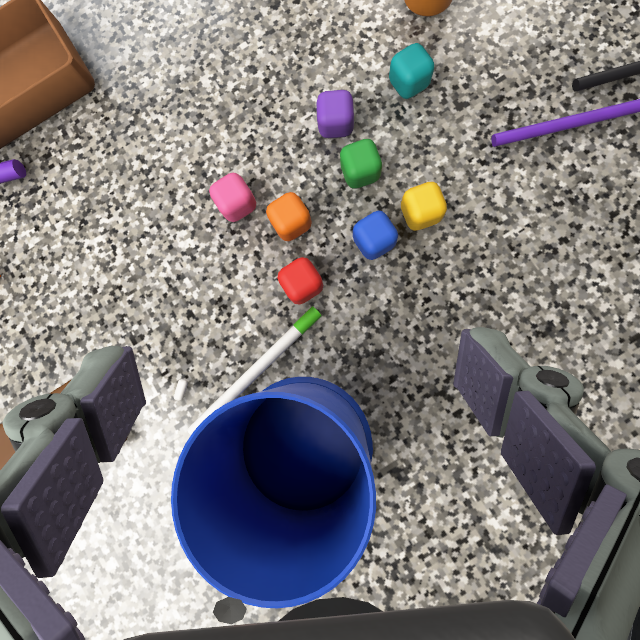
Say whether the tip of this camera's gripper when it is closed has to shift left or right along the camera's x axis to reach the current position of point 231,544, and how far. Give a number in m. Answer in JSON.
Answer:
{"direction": "left", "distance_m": 0.044}

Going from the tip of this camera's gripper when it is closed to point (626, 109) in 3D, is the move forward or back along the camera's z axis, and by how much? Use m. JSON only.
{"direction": "forward", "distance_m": 0.192}

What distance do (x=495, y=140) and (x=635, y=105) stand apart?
0.112 m

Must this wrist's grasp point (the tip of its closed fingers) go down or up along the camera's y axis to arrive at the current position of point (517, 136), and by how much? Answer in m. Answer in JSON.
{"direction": "up", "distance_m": 0.164}

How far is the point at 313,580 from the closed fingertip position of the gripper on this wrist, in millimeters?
131

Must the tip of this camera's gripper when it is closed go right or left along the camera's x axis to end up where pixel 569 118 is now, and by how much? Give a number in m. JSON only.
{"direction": "right", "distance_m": 0.207}

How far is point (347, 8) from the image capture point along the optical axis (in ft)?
1.212

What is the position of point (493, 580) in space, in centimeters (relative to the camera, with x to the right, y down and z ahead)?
(12.9, 19.3, 30.6)

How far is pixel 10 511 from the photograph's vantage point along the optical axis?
7.8cm

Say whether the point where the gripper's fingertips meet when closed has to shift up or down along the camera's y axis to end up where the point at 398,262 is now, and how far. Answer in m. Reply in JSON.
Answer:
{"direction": "up", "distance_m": 0.062}

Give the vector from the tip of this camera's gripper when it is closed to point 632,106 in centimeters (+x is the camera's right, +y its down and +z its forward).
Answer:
(25.6, -18.6, 19.1)

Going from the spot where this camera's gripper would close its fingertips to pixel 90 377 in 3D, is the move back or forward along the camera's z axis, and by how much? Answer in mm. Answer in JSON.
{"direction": "back", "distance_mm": 26}

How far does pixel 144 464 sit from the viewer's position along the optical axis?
0.336m

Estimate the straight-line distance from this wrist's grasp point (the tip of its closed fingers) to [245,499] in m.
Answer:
0.193

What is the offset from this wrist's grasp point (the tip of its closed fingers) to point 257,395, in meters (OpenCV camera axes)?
(-0.025, 0.022, 0.065)

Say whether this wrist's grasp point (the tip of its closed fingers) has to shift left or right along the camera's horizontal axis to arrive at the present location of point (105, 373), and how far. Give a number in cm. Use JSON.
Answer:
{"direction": "left", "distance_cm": 5.4}

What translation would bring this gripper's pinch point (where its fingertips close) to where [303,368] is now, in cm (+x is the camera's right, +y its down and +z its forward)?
(-0.7, 2.4, 19.6)

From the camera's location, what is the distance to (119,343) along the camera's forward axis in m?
0.349
